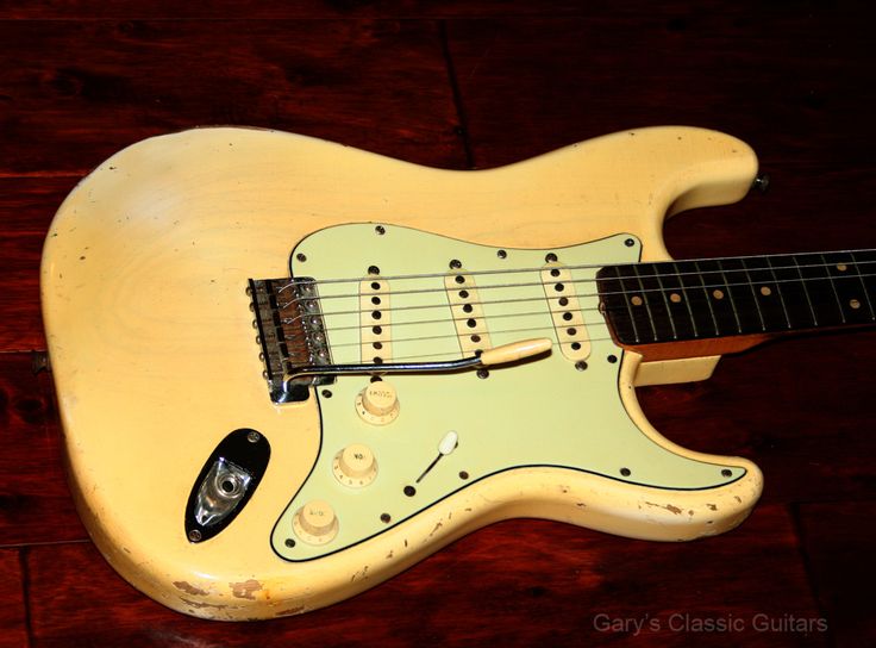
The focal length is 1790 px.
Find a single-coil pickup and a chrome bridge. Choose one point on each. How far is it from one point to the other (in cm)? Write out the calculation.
Single-coil pickup: at (565, 312), depth ~ 119.3 cm
Chrome bridge: at (289, 334), depth ~ 113.5 cm
Gap in the image plane ~ 17.9 cm
Depth gap = 119.3 - 113.5 = 5.8 cm
Total distance = sqrt(gap in the image plane**2 + depth gap**2) = sqrt(17.9**2 + 5.8**2) = 18.8 cm
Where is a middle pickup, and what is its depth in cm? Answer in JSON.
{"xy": [467, 312], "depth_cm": 117.6}
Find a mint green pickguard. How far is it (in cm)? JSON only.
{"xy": [464, 399], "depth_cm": 114.7}
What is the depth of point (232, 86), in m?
1.345
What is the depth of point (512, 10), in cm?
143.7
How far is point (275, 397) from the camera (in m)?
1.119
